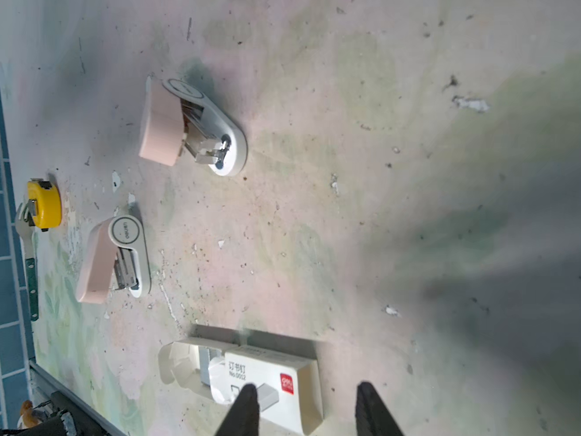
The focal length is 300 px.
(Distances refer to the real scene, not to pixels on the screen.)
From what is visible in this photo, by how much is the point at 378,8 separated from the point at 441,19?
0.087ft

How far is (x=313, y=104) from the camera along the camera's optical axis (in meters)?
0.142

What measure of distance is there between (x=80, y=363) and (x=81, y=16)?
39.6 centimetres

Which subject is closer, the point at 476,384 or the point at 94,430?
the point at 476,384

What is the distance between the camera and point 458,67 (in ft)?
0.336

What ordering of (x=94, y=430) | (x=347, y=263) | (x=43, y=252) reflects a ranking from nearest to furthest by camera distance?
(x=347, y=263), (x=94, y=430), (x=43, y=252)

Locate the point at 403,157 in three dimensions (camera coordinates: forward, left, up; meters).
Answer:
(0.116, -0.045, 0.022)

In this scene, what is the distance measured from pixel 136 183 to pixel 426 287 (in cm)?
24.8

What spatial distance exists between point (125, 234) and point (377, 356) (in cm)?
21.8

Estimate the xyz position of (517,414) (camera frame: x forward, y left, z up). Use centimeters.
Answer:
(9.5, -7.7, -6.2)

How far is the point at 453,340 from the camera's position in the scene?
10.7 cm

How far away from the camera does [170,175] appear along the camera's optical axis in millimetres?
230

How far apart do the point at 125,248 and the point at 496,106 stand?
265 mm

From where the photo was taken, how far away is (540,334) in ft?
0.298

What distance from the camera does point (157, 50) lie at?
22.9 centimetres

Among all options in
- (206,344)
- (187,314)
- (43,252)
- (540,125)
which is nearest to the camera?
(540,125)

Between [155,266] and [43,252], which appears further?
[43,252]

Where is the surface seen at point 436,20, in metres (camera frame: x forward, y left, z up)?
(0.106, -0.052, 0.065)

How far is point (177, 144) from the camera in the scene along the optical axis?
0.146 m

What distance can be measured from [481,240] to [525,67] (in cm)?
5.2

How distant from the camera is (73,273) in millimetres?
401

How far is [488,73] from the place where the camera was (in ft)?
0.318

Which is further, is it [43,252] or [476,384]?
[43,252]
